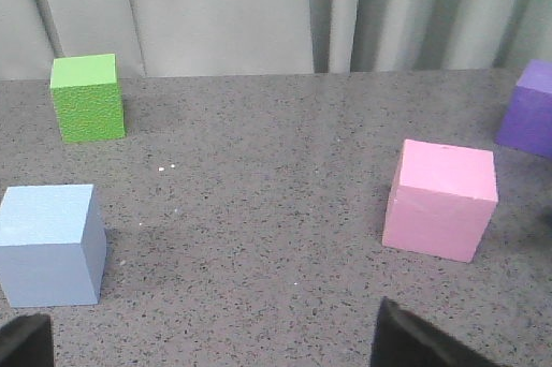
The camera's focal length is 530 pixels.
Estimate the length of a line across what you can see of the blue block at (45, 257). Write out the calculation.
Real size: about 8.3 cm
Edges: (43, 185), (47, 304)
Size in pixels = sqrt((47 - 43)^2 + (304 - 185)^2) = 119 px
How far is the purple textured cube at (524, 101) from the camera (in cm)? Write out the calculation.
Real size: about 7.2 cm
Edges: (524, 70), (524, 150)
Size in pixels = 150 - 70 = 80 px
Distance from the camera = focal length * real size / size in pixels = 530 * 7.2 / 80 = 47.7 cm
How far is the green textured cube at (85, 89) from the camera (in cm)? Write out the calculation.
Real size: about 8.4 cm
Edges: (82, 55), (90, 140)
Size in pixels = sqrt((90 - 82)^2 + (140 - 55)^2) = 85 px
Distance from the camera = focal length * real size / size in pixels = 530 * 8.4 / 85 = 52.4 cm
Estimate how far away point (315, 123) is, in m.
0.54
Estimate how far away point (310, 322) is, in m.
0.35
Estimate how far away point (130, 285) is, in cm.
38.2
